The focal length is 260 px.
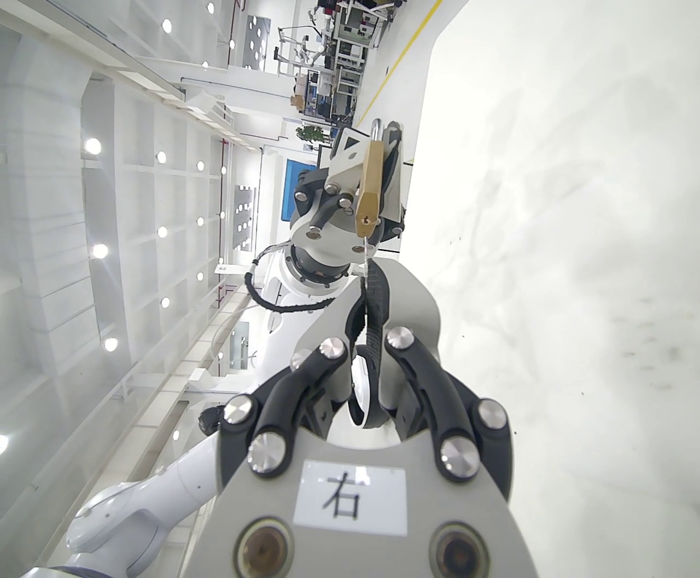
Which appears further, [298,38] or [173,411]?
[298,38]

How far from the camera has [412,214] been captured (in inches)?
20.17

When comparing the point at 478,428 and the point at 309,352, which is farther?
the point at 309,352

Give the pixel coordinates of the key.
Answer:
(363, 256)

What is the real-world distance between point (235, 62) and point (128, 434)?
23.848 feet

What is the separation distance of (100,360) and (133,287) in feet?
3.67

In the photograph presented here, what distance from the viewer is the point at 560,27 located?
0.20m

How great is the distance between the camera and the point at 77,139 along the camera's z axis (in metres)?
2.83

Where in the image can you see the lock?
[368,183]

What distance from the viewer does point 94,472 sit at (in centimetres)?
309.6

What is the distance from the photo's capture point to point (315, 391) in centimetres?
7.9

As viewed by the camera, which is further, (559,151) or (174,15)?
(174,15)

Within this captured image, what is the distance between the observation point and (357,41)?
428.3 centimetres

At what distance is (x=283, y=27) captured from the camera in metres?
5.25

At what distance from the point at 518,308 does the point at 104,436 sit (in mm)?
5224

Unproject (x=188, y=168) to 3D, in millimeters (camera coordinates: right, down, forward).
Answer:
(-3152, -2088, 4998)

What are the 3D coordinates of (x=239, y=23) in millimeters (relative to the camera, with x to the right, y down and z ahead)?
(-2401, -5453, 5301)

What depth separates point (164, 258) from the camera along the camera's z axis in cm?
452.6

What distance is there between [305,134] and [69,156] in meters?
4.22
